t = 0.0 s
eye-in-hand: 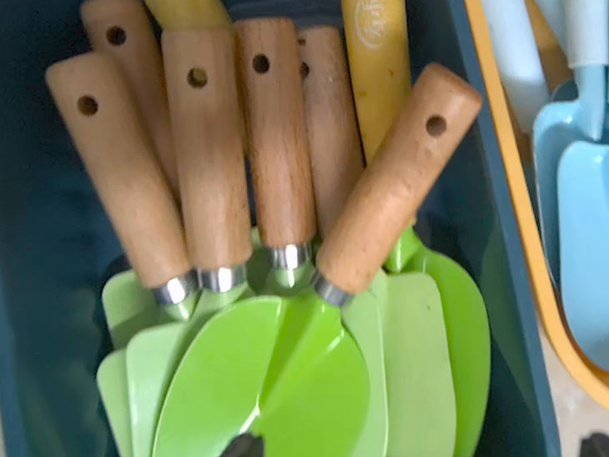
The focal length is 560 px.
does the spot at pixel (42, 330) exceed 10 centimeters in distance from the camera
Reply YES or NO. YES
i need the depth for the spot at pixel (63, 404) 21.1 centimeters
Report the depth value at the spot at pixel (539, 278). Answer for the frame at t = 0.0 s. 18.1 centimeters
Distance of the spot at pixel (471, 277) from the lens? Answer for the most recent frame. 22.8 centimeters
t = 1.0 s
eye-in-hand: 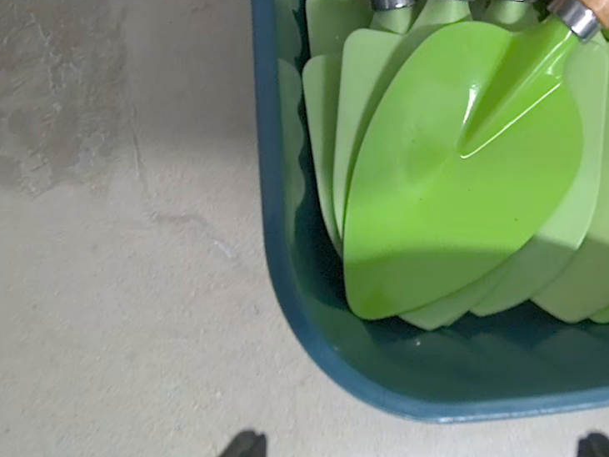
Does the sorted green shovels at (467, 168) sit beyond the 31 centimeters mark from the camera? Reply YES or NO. NO
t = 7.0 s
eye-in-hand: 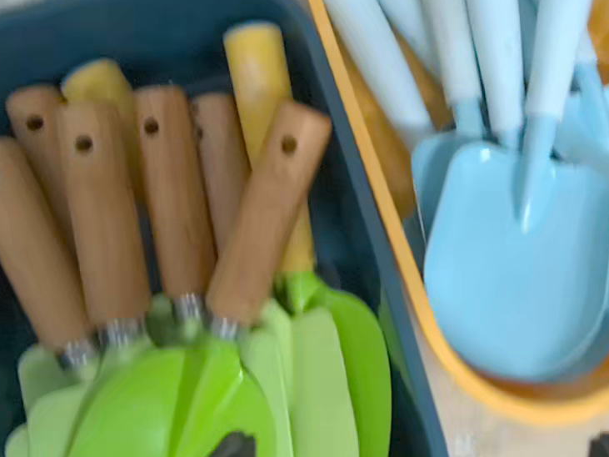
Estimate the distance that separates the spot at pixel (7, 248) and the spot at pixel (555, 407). 20.8 centimeters
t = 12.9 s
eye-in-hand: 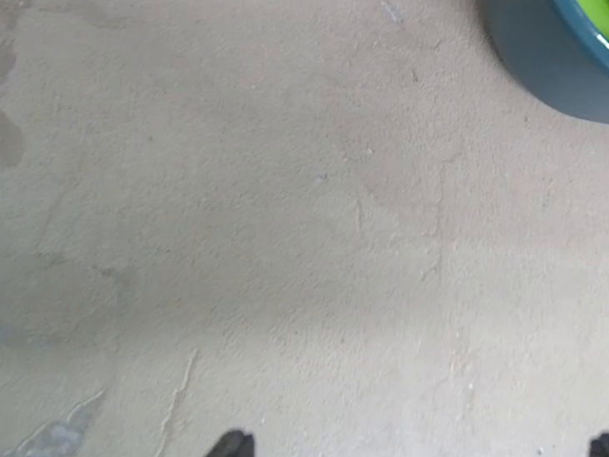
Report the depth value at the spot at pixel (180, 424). 18.1 centimeters
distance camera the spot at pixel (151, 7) 18.8 centimeters
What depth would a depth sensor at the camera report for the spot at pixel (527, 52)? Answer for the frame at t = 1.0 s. 16.8 centimeters
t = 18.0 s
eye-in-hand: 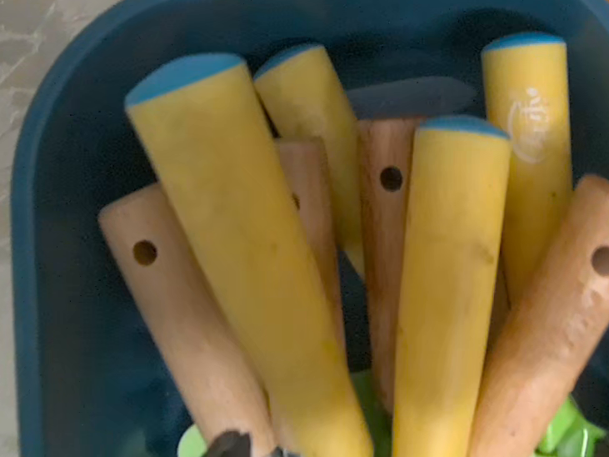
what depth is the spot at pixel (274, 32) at 16.6 centimeters
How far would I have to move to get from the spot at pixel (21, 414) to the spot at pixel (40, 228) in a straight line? 3.7 centimeters
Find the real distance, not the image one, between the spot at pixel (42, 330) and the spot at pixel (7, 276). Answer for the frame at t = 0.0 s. 2.2 centimeters
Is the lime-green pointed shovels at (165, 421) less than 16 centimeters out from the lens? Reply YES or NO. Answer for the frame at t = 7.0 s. NO
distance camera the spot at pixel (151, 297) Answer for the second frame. 21.9 centimeters
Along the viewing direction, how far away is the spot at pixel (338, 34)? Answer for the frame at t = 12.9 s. 18.7 centimeters
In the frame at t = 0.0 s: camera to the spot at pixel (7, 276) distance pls 19.4 centimeters
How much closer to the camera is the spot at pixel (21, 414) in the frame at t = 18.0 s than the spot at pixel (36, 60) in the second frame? 7.5 centimeters
